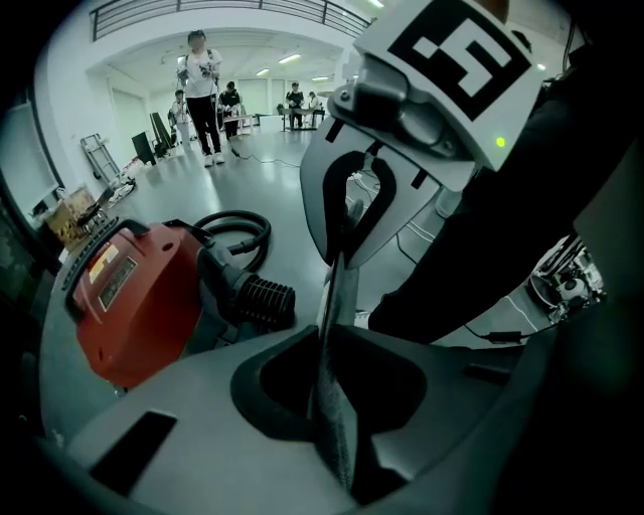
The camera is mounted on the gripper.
which nearer the surface at 303,143 or the surface at 369,145:
the surface at 369,145
sensor-to-surface at 306,241 distance:
0.729 meters
farther from viewpoint the surface at 311,267 vs the surface at 397,178:
the surface at 311,267
